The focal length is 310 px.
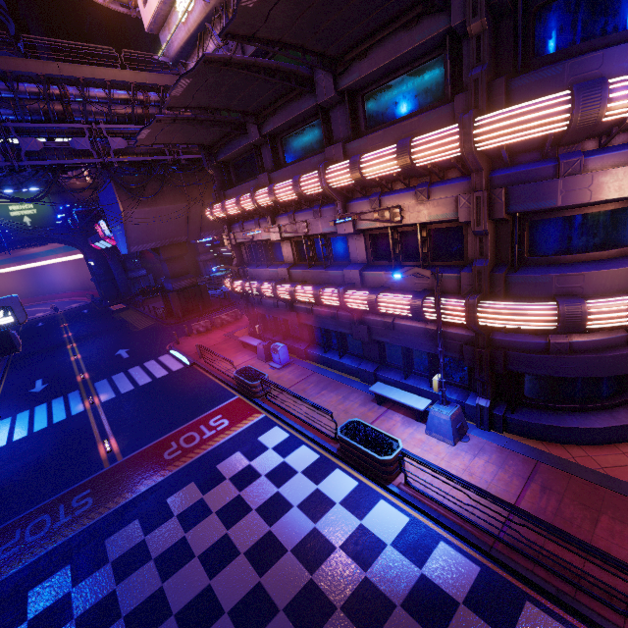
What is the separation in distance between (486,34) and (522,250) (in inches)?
208

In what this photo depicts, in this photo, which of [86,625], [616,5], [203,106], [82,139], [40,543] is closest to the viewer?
[616,5]

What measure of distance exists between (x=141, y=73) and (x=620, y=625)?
32.5 m

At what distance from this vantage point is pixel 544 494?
8234 mm

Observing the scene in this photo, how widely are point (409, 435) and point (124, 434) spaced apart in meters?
12.9

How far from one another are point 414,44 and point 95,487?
705 inches

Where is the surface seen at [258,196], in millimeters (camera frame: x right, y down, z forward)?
(-2637, -5578, 14938)

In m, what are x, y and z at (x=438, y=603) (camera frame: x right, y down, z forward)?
(2.61, 6.11, 6.61)

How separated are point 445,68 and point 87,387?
82.0ft

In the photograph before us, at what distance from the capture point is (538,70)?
23.0 feet

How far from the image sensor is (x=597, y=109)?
6.32 meters

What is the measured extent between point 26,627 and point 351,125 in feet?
55.4

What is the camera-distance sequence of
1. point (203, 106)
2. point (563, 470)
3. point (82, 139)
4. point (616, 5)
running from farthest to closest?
point (82, 139)
point (203, 106)
point (563, 470)
point (616, 5)

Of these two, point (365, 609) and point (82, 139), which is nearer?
point (365, 609)

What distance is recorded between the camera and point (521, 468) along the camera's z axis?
9.05m

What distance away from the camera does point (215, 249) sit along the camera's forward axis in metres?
62.4

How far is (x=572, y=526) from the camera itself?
291 inches

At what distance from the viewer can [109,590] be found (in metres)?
8.09

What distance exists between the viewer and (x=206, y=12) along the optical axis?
1323cm

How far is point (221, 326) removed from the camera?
90.5 ft

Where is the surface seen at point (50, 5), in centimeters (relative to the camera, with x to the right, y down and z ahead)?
(-4662, -5461, 5556)

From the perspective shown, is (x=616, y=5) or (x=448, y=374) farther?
(x=448, y=374)

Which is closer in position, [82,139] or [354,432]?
[354,432]
